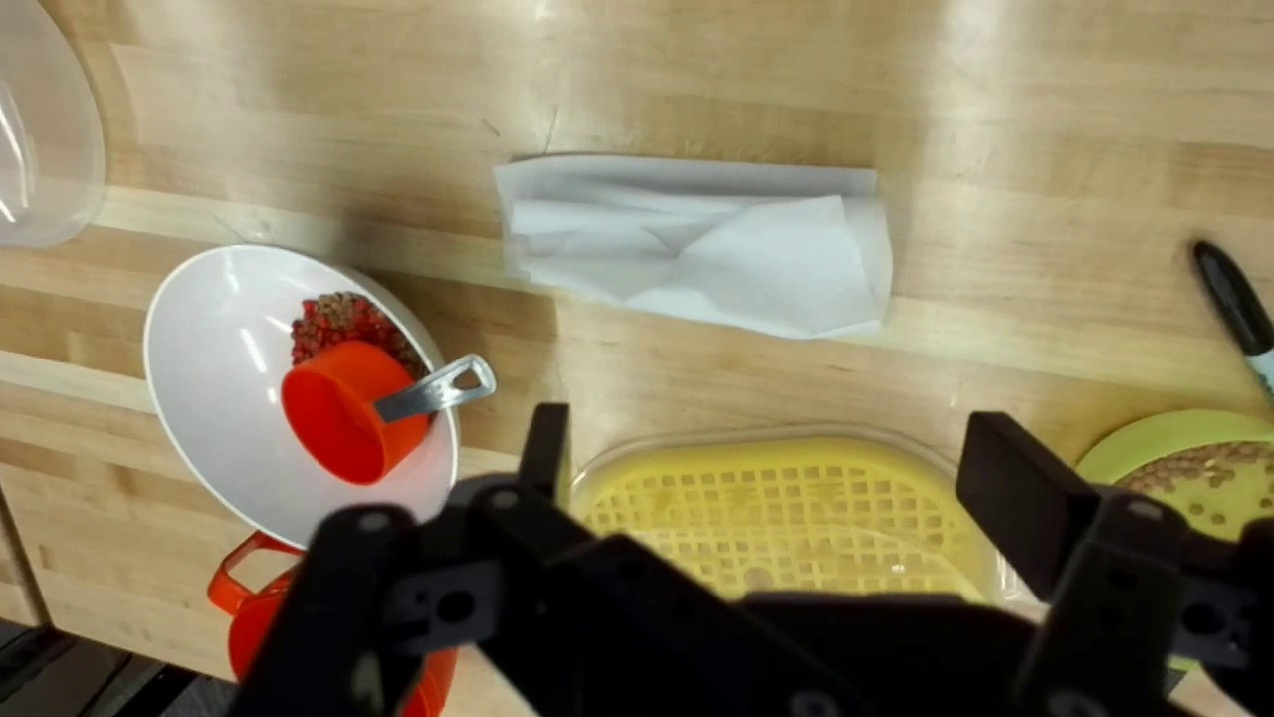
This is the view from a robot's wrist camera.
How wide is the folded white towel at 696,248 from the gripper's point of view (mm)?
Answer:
~74 mm
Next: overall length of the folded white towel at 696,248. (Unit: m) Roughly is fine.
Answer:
~0.19 m
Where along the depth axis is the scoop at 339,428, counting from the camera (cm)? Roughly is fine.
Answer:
~41 cm
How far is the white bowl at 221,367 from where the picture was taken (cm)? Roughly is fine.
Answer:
~40 cm
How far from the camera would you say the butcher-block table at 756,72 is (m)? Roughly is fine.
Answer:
~0.31 m
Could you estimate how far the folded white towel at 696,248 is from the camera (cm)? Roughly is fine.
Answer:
~33 cm
